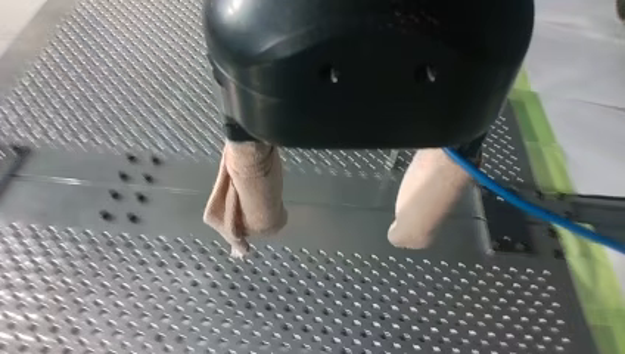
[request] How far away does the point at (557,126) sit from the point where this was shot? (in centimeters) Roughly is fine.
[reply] 68 centimetres
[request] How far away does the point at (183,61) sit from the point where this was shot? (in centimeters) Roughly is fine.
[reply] 70 centimetres
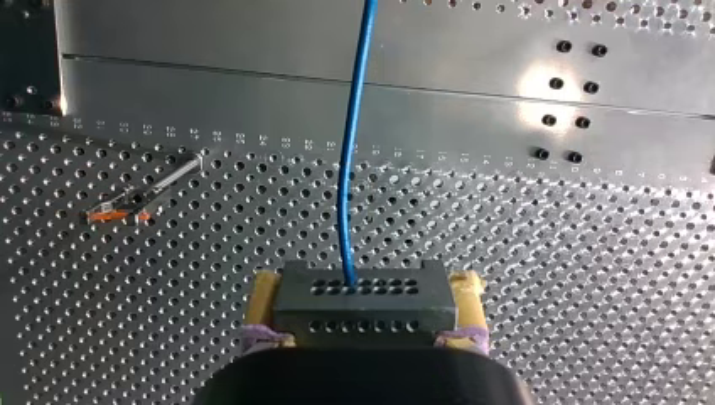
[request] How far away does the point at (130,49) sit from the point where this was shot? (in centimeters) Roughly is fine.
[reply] 42 centimetres
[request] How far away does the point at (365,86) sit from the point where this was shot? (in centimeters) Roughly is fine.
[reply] 43 centimetres
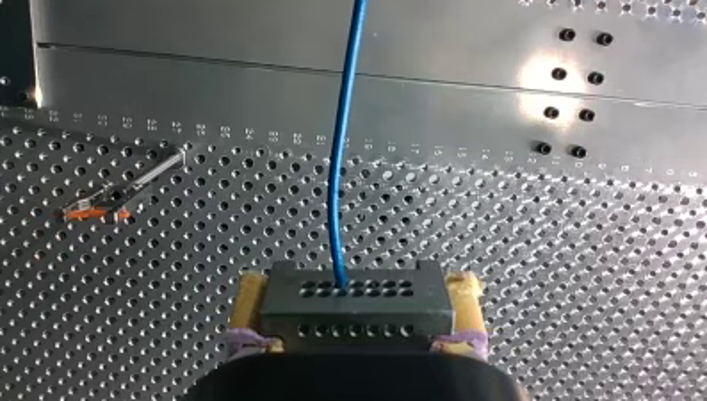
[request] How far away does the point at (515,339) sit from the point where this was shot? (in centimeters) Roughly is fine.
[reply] 51 centimetres
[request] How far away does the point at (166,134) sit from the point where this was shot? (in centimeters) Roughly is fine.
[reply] 45 centimetres
